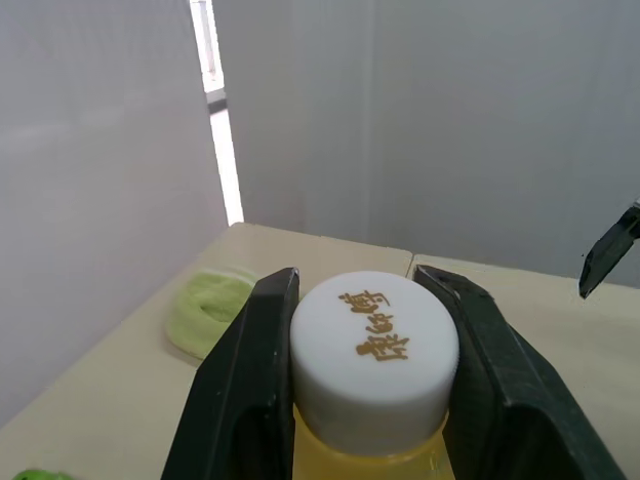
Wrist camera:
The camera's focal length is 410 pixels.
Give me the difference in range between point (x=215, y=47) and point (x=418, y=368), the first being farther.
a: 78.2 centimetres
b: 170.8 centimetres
a
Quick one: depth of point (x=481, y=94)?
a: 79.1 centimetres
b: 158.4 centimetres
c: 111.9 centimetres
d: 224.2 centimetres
a
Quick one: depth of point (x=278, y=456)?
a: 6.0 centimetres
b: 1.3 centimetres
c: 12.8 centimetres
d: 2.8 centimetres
a
